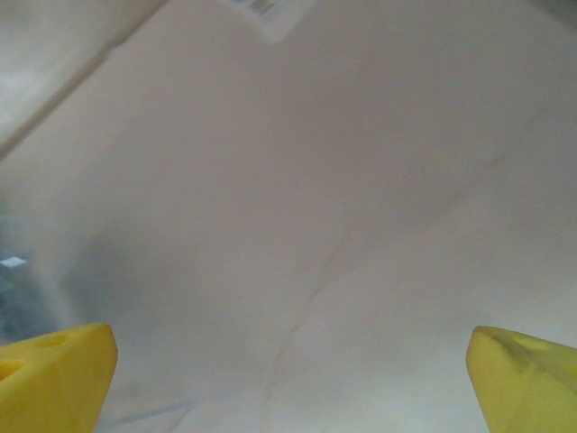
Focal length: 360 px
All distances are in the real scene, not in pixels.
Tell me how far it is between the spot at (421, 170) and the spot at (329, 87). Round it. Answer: Looks like 10 centimetres.
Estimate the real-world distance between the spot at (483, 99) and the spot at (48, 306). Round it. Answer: Roughly 42 centimetres.
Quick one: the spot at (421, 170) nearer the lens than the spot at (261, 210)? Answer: yep
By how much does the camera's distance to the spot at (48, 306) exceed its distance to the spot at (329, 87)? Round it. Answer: By about 7 centimetres.
